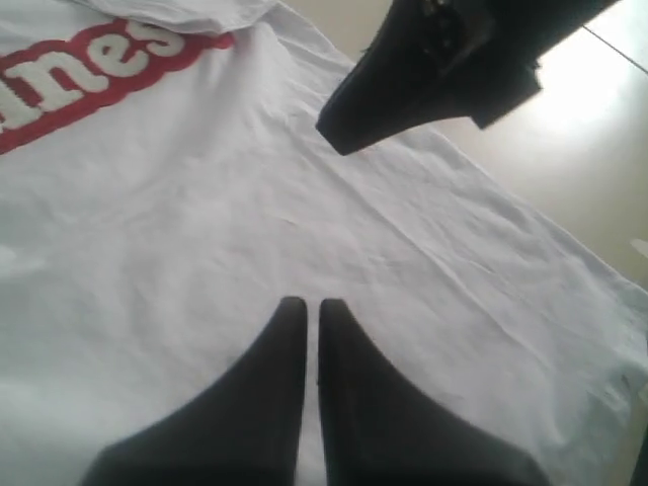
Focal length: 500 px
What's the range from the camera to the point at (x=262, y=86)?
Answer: 15.0 in
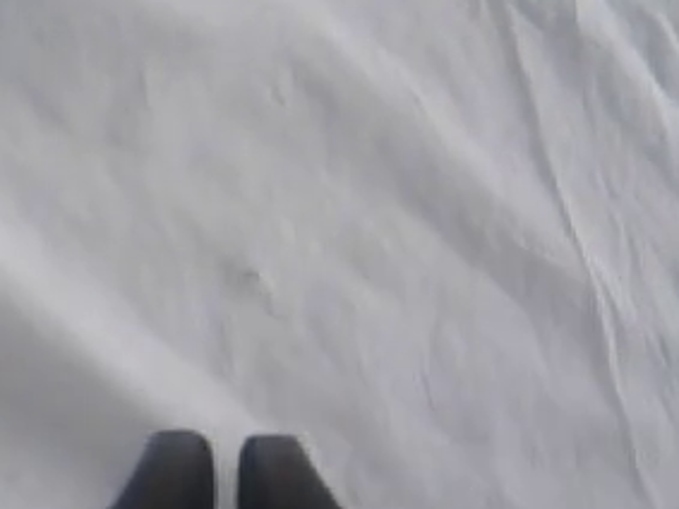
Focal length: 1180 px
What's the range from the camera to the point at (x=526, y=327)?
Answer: 16.3 in
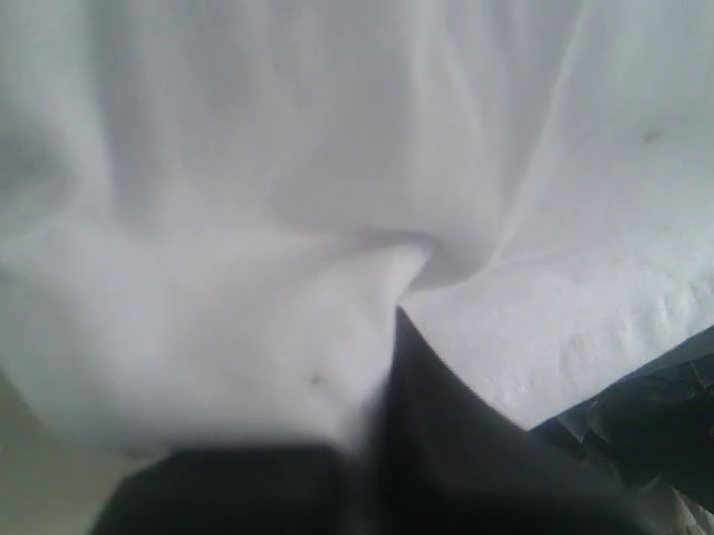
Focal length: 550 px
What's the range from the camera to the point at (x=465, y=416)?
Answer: 3.2 in
